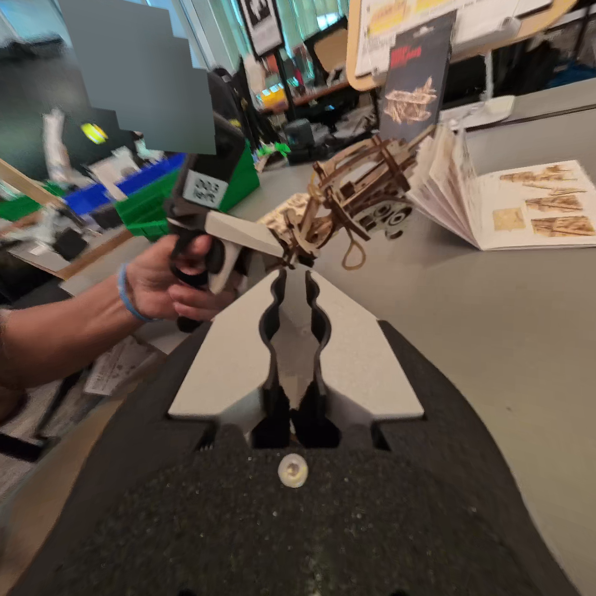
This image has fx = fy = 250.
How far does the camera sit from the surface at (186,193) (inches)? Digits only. 9.8
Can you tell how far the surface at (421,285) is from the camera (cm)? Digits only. 22.7
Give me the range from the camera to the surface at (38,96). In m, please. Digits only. 2.621
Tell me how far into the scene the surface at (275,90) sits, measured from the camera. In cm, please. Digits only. 262.4
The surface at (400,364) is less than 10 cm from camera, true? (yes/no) yes
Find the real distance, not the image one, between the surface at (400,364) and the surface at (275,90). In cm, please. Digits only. 337.3
